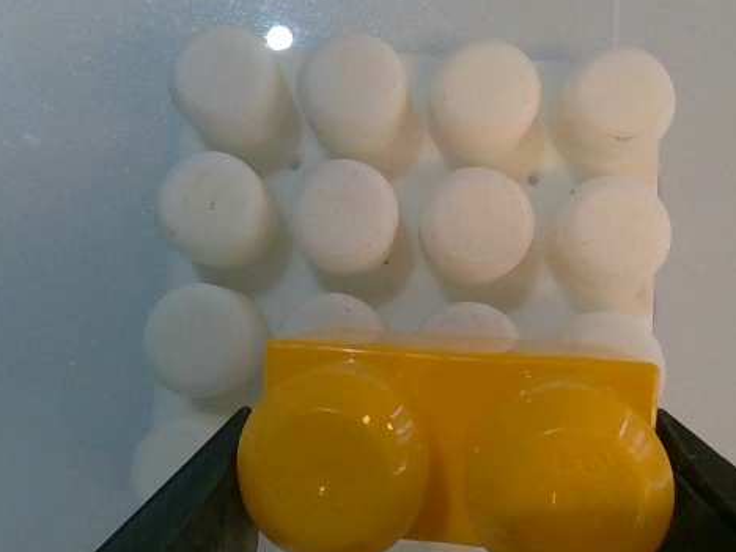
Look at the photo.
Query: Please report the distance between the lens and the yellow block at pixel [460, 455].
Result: Around 92 mm.
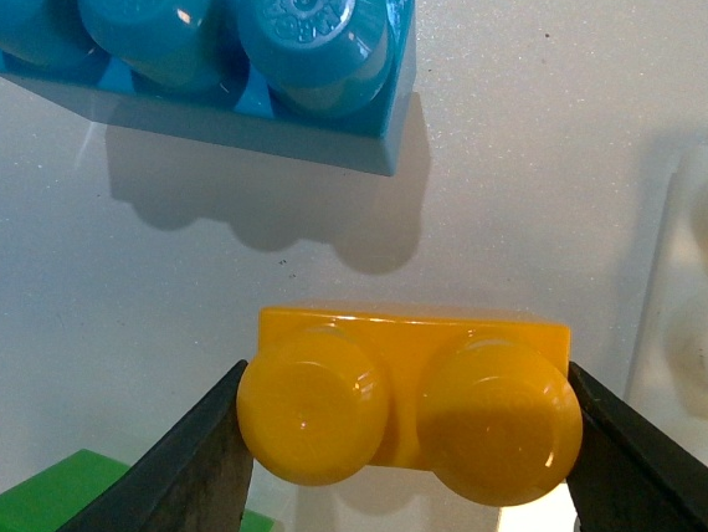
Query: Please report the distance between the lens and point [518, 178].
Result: Around 139 mm.
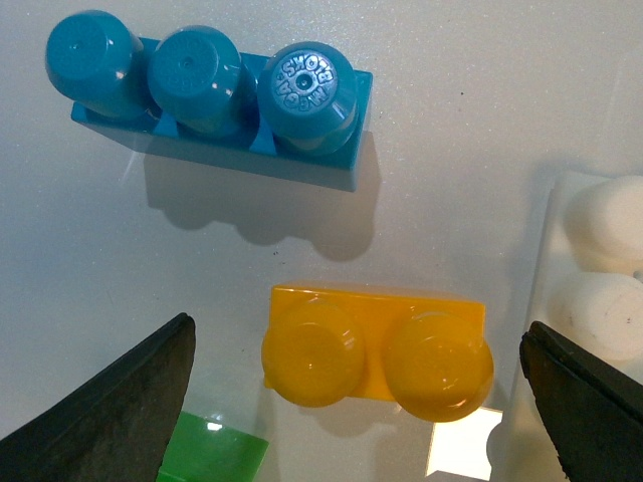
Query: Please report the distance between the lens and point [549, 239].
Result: Around 147 mm.
